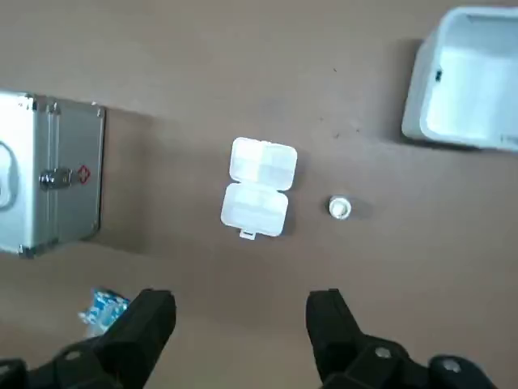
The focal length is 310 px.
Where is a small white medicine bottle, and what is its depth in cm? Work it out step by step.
Position in the image: (339, 207)
Edges: (339, 195), (339, 219)
Apparent size = 219 - 195 = 24 px
Real size ≈ 3.6 cm
Depth = focal length · real size / apparent size = 310 · 3.6 / 24 = 46.5 cm
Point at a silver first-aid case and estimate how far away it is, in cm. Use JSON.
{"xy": [48, 173], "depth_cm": 47.4}
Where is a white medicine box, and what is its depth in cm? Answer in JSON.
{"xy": [259, 186], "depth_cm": 53.5}
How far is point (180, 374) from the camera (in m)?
0.650
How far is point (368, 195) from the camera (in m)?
0.518
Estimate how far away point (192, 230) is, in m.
0.588
